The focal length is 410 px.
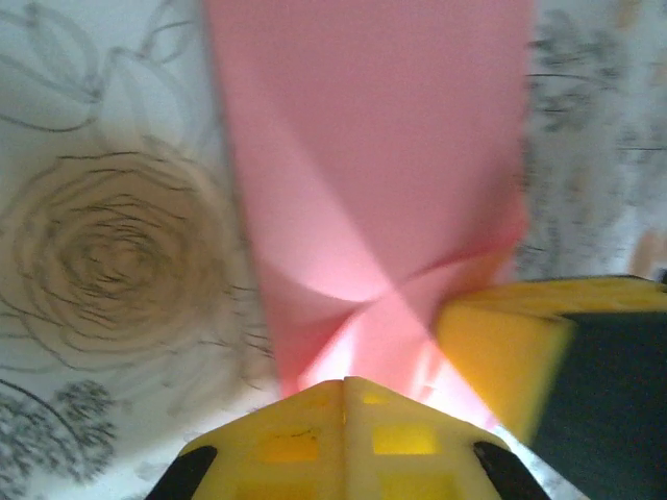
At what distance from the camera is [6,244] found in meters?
0.063

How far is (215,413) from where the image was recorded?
9.4 centimetres

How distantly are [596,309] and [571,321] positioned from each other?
0.038 ft

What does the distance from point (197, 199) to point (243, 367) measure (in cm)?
4.1

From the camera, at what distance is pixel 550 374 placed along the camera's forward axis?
0.327 ft

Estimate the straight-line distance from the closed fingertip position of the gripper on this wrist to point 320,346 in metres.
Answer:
0.017

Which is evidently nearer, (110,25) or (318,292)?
(110,25)

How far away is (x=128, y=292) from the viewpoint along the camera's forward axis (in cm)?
7.5

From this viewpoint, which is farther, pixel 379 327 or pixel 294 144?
pixel 379 327

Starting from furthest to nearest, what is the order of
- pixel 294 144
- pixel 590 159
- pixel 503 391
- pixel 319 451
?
pixel 590 159 > pixel 503 391 > pixel 294 144 > pixel 319 451

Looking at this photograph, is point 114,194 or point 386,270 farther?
point 386,270

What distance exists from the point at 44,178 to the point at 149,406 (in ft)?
0.162

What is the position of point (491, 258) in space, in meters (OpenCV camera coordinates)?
(0.053, 0.003, 0.139)

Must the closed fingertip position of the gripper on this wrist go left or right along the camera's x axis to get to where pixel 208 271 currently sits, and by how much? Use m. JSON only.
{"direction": "left", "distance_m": 0.028}

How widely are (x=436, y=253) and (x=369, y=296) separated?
2.6 cm

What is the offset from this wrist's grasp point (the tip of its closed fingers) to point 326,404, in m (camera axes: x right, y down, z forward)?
(-0.004, -0.005, -0.016)

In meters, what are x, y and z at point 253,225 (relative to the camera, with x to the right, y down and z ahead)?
(-0.018, -0.005, 0.086)

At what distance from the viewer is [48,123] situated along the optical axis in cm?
6.2

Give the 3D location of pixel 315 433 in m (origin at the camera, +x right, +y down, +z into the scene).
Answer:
(-0.004, 0.031, 0.069)

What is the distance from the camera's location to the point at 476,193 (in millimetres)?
126

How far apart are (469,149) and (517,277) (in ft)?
0.202

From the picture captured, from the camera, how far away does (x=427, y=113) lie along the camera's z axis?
0.344 ft

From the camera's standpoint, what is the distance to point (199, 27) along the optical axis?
6.9 cm

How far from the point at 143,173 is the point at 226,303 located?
0.032 metres

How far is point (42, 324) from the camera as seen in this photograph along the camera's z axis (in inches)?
2.71

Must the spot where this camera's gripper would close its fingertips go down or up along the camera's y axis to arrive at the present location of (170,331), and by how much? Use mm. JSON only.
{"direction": "up", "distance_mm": 18}

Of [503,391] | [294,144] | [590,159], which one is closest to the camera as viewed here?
[294,144]
